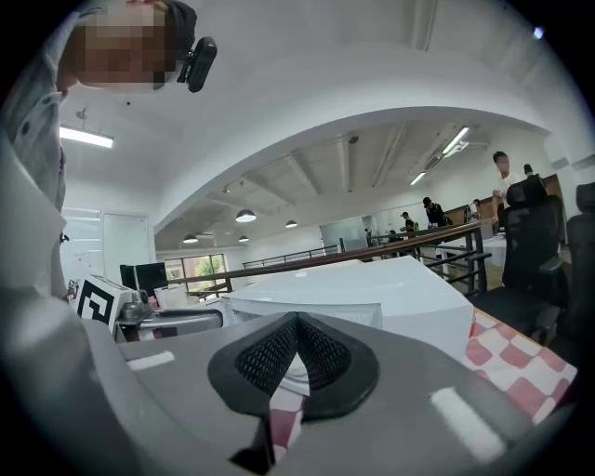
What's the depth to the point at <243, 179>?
3.61 m.
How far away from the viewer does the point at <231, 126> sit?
1.44 m.
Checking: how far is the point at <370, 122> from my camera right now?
1.04 m.
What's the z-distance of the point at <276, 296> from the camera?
0.26 m.
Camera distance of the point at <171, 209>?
1.92 m.
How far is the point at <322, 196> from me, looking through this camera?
6.03 m.
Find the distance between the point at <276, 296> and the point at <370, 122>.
1.65 m.
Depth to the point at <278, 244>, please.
6.18 m.
